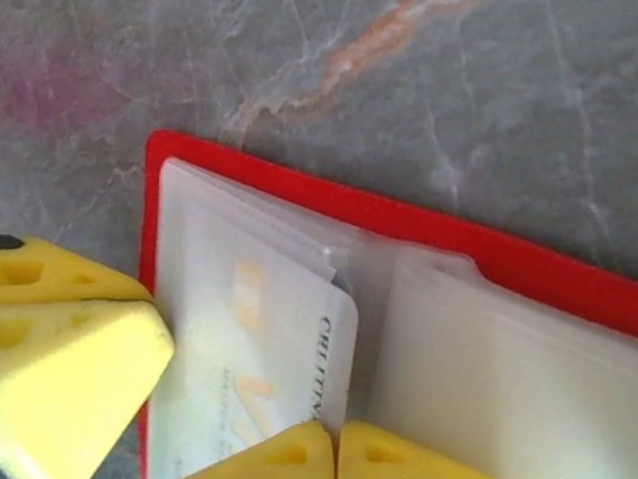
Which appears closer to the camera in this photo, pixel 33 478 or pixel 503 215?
pixel 503 215

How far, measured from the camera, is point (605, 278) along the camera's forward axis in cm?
7.7

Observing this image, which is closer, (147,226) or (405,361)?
(405,361)

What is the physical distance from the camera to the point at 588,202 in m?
0.079

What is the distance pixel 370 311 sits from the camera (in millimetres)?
93

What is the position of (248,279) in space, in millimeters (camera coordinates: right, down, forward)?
(-12, 7, 109)

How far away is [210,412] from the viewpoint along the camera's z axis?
126mm

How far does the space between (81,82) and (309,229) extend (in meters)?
0.098

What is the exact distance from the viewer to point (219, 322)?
0.389 feet

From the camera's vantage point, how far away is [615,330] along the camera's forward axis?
0.247 ft

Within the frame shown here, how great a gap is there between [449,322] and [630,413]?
2.5cm

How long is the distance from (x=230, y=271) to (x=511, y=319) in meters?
0.054

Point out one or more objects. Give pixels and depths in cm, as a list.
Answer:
- card holder [586,292]: 7.8 cm

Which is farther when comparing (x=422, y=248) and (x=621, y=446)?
(x=422, y=248)

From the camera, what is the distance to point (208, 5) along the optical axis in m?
0.123

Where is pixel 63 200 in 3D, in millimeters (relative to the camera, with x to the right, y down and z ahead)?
(-74, -11, 181)

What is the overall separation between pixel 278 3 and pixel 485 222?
0.181 ft

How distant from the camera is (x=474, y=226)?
89 millimetres
